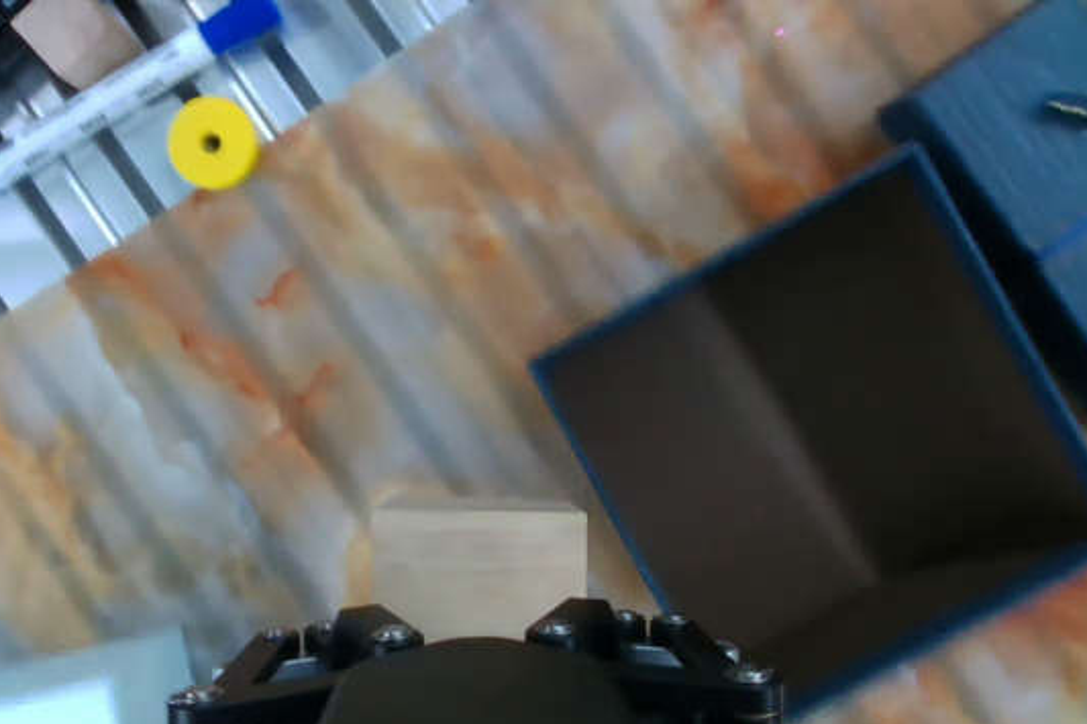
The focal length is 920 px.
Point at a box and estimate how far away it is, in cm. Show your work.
Position in the image: (851, 486)
Opposite edges: (635, 557), (1025, 338)
Size in the image = sqrt((1025 - 635)**2 + (557 - 338)**2) = 447 px
Real size ~ 16.1 cm
Depth = focal length * real size / size in the image = 920 * 16.1 / 447 = 33.1 cm
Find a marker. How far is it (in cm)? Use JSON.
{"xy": [39, 145], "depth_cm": 37.3}
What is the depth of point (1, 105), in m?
0.389
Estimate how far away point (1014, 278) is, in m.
0.347
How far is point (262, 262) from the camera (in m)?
0.382
